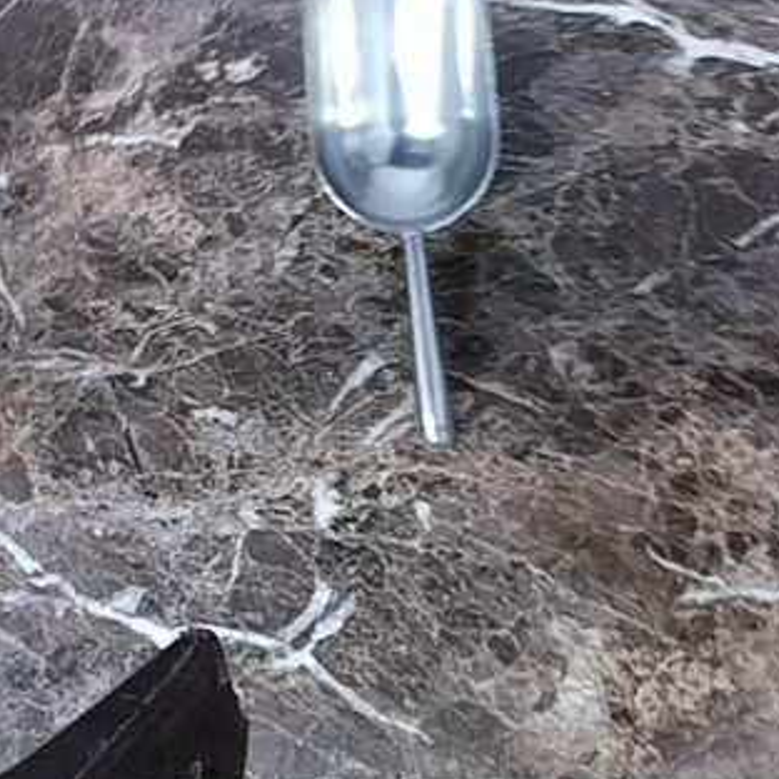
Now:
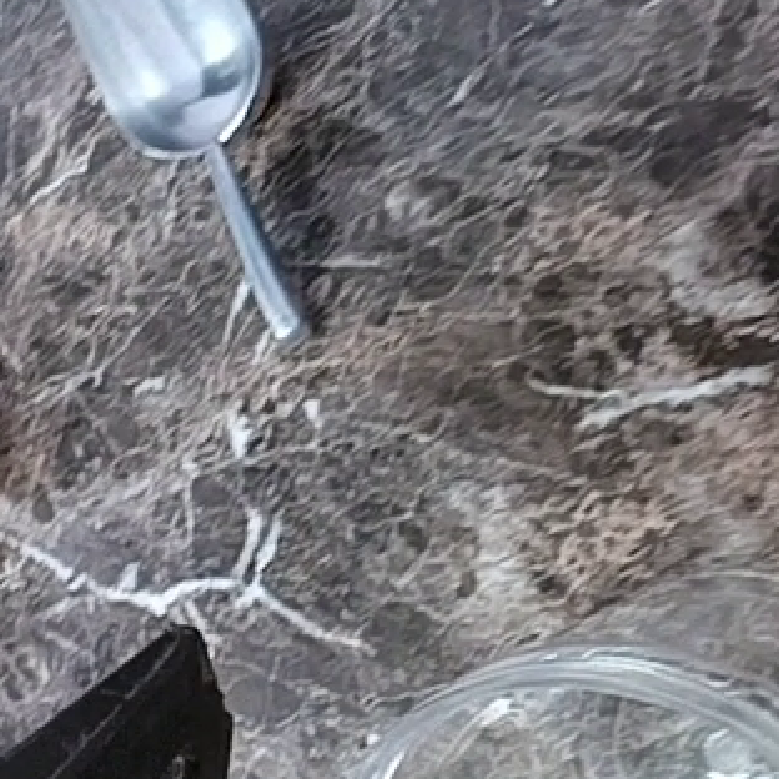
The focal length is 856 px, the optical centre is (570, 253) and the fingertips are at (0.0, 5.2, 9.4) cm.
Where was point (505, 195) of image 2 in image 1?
[664, 393]
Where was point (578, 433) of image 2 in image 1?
[678, 603]
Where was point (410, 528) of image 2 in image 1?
[502, 642]
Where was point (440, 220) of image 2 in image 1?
[600, 390]
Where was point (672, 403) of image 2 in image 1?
[757, 599]
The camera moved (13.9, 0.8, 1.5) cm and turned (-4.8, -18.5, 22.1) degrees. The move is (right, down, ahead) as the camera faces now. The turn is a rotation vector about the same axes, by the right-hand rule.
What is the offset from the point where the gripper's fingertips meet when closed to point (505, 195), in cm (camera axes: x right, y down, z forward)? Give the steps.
Match in image 1: (664, 393)
Lens distortion: small
Without the rotation = (664, 393) rotated by (4.8, 18.5, -22.1) degrees = (994, 226)
Shift in x = 994 − 505 = 489 px
Pixels from centre = 994 − 570 = 424 px
Depth = (focal length × move right − pixels from centre × move ahead) / shift = (856 × 13.9 − 424 × 1.5) / 489 = (11898.4 − 636) / 489 = 11262.4 / 489 = 23.0 cm
Right of the camera = (x − centre x) × depth / focal length = (505 − 570) × 23.0 / 856 = -1.7 cm
Down from the camera = (y − centre y) × depth / focal length = (195 − 253) × 23.0 / 856 = -1.6 cm
Offset = (right, down, depth) − fingertips = (-1.7, -1.6, 23.0) − (0.0, 5.2, 9.4) = (-1.7, -6.8, 13.6) cm
Is that point where the fingertips would close? no
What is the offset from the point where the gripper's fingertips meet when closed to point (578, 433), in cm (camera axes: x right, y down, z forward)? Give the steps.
Match in image 1: (678, 603)
Lens distortion: significant, but it mostly cancels in the depth
Without the rotation = (678, 603) rotated by (4.8, 18.5, -22.1) degrees = (1096, 433)
Shift in x = 1096 − 578 = 518 px
Pixels from centre = 1096 − 570 = 526 px
Depth = (focal length × move right − pixels from centre × move ahead) / shift = (856 × 13.9 − 526 × 1.5) / 518 = (11898.4 − 789) / 518 = 11109.4 / 518 = 21.4 cm
Right of the camera = (x − centre x) × depth / focal length = (578 − 570) × 21.4 / 856 = 0.2 cm
Down from the camera = (y − centre y) × depth / focal length = (433 − 253) × 21.4 / 856 = 4.5 cm
Offset = (right, down, depth) − fingertips = (0.2, 4.5, 21.4) − (0.0, 5.2, 9.4) = (0.2, -0.7, 12.0) cm
Is that point where the fingertips would close? no
